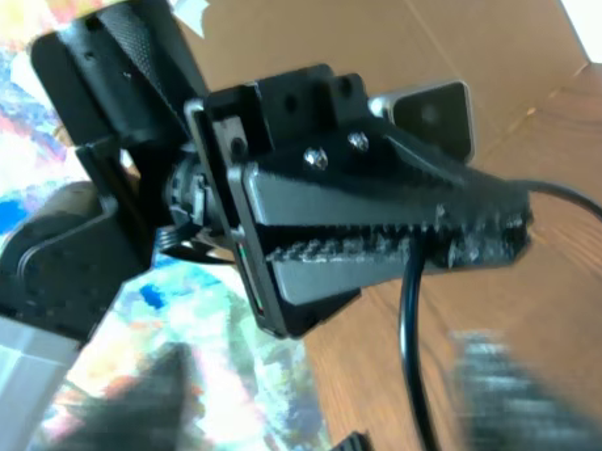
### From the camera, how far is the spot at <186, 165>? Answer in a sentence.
The estimated depth of the spot at <186, 165> from the camera is 19.5 cm.

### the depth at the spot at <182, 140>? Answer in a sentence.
The distance between the lens and the spot at <182, 140> is 20.8 cm.

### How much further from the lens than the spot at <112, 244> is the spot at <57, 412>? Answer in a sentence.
The extra depth of the spot at <57, 412> over the spot at <112, 244> is 76.4 cm.

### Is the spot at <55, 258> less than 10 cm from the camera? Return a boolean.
False

